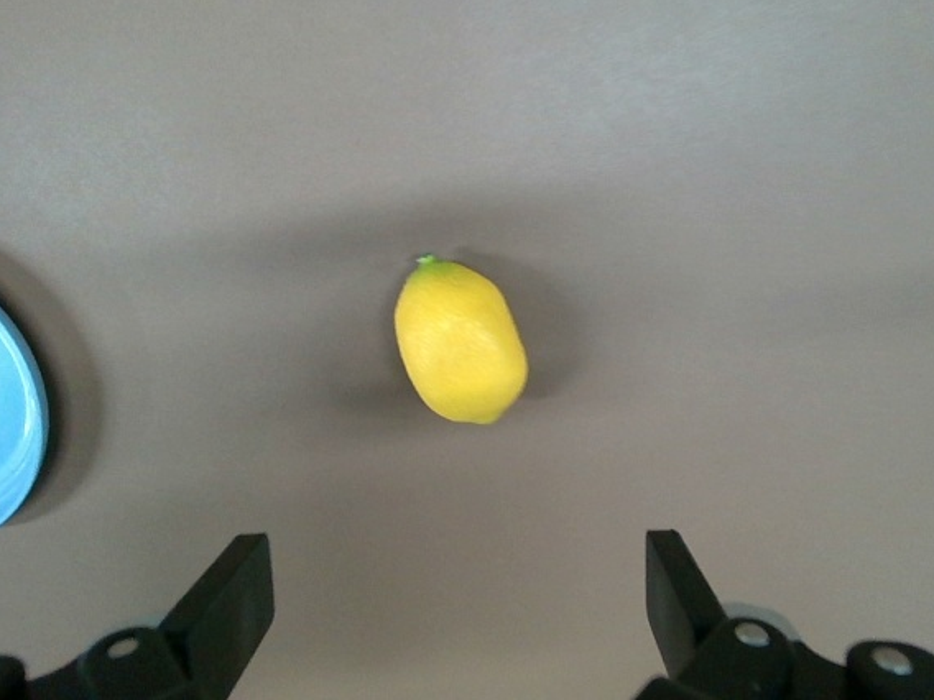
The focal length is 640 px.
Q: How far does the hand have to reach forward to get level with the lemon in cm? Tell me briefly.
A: Still 15 cm.
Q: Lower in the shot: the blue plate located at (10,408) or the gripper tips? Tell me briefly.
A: The gripper tips are lower in the shot.
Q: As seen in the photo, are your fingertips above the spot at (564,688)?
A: Yes.
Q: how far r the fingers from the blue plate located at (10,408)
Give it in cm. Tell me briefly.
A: Distance is 35 cm.
